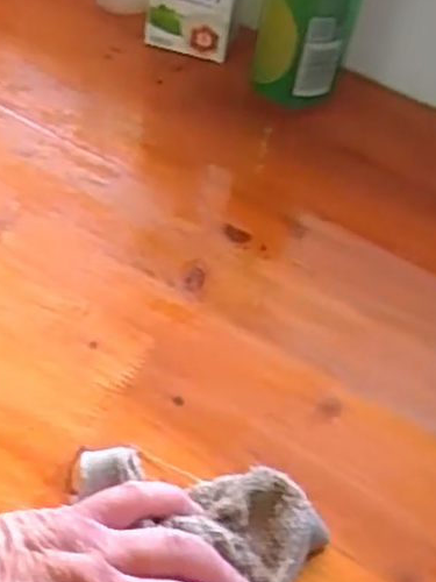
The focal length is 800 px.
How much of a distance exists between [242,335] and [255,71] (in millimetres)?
230

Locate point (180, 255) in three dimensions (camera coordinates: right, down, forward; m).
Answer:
(-0.024, -0.021, 0.503)

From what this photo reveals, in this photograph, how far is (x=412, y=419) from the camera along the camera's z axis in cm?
44.4

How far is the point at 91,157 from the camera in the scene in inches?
21.99

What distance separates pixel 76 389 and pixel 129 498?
10.0cm

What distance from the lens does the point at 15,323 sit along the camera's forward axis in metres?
0.453

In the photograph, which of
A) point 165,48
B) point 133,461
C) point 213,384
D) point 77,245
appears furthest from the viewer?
point 165,48

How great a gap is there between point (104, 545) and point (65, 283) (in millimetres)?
194

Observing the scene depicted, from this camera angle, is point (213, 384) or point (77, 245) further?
point (77, 245)

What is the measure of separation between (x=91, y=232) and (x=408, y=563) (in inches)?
10.85

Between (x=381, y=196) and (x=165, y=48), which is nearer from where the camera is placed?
(x=381, y=196)

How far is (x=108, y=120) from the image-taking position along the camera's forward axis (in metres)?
0.583

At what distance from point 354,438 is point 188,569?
141 mm

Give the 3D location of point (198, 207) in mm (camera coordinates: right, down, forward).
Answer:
(-14, -54, 535)

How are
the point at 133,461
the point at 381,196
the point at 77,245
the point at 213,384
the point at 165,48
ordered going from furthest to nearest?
1. the point at 165,48
2. the point at 381,196
3. the point at 77,245
4. the point at 213,384
5. the point at 133,461

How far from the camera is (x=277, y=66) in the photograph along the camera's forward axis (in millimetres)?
589

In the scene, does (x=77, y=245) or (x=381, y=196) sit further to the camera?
(x=381, y=196)

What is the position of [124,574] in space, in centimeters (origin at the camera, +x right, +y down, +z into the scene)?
(-3.8, 11.7, 31.7)

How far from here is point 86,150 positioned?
56.2cm

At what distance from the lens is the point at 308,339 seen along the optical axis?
476 millimetres

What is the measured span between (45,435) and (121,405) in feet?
0.145

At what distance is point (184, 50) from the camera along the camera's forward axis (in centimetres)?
64.5

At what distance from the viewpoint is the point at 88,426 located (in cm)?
41.6
